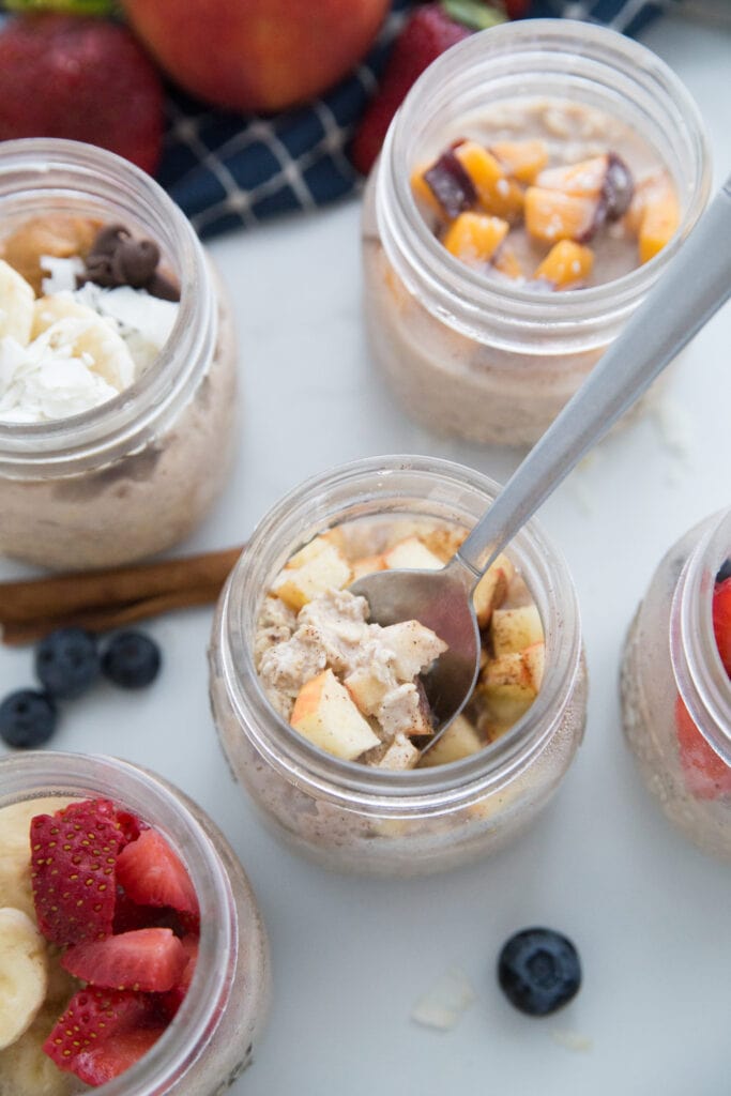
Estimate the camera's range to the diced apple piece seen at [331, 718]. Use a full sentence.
Measured from the camera, the diced apple piece seen at [331, 718] is 37.8 cm away.
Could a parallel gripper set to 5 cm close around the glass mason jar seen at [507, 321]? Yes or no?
No
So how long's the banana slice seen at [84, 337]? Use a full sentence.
At full length, the banana slice seen at [84, 337] measures close to 2.8 cm.
